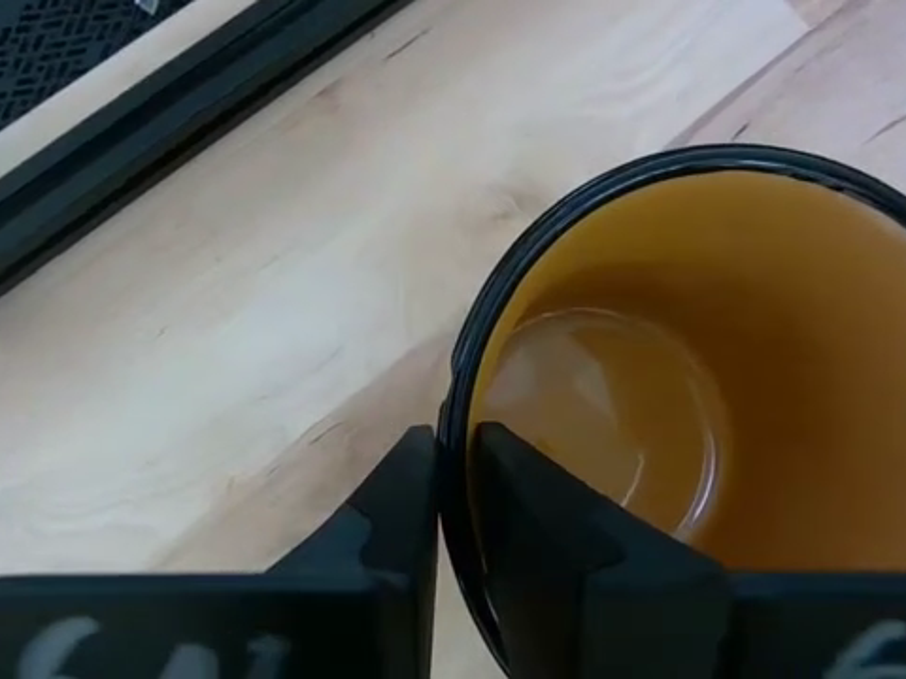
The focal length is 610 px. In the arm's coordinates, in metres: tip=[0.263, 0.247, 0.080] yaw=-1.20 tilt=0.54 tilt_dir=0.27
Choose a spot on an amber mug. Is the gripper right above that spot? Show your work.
Amber mug: pixel (727, 336)
Spot straight below the gripper: (412, 457)
Offset right in the image ≈ 0.071 m
Offset up in the image ≈ 0.028 m
Image right, in the arm's axes = (cos(yaw), sin(yaw)) = (cos(-1.20), sin(-1.20)) = (0.362, -0.932)
Image up, in the arm's axes = (-sin(yaw), cos(yaw)) = (0.932, 0.362)
Move = offset right · image right + offset up · image up = 0.071 · (0.362, -0.932) + 0.028 · (0.932, 0.362) = (0.052, -0.056) m
New position = tip + move = (0.263, 0.247) + (0.052, -0.056) = (0.315, 0.191) m
Distance to move = √(0.052² + (-0.056)²) = 0.076 m
Lined up (within 0.02 m)? 0.076 ≥ 0.02, so no
